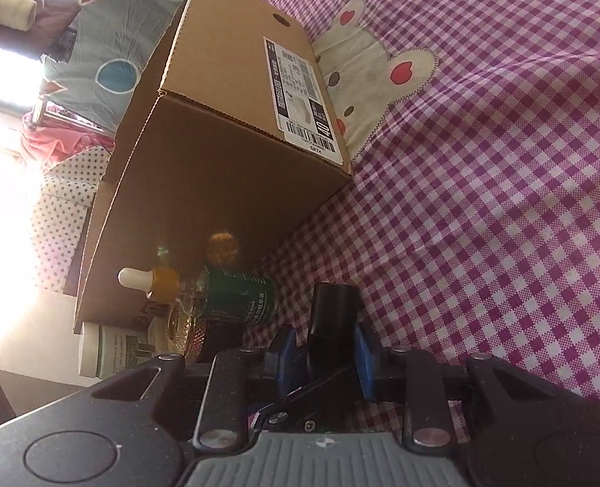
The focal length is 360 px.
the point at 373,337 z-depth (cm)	11
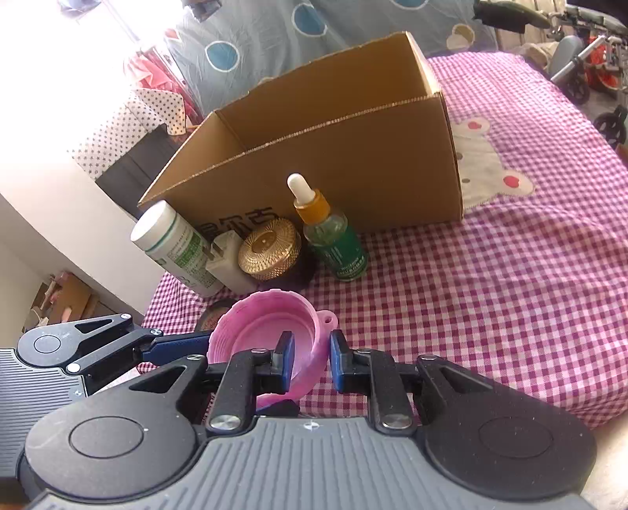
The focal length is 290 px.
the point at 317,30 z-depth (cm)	110
